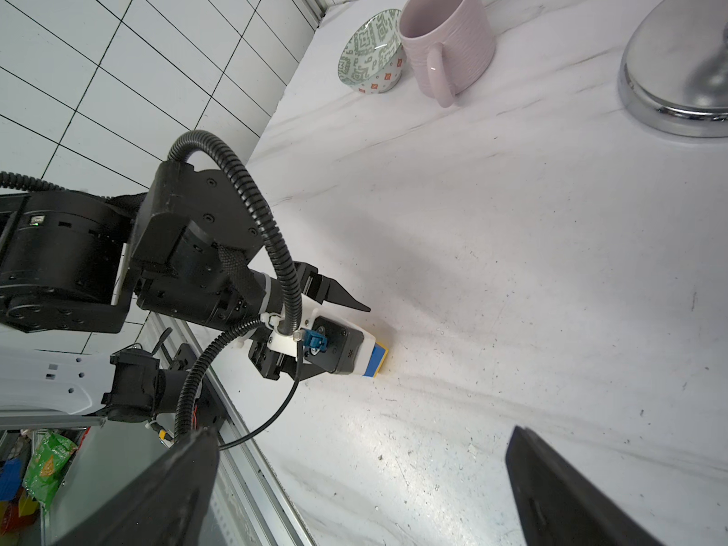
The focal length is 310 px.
The bowl at pixel (x=371, y=52) lies at roughly 0.488m from the camera.
The blue plug at pixel (x=315, y=341) lies at roughly 0.218m from the camera.
The surface at (x=558, y=398) lies at roughly 0.254m from the camera.
The surface at (x=630, y=176) lies at roughly 0.270m from the camera.
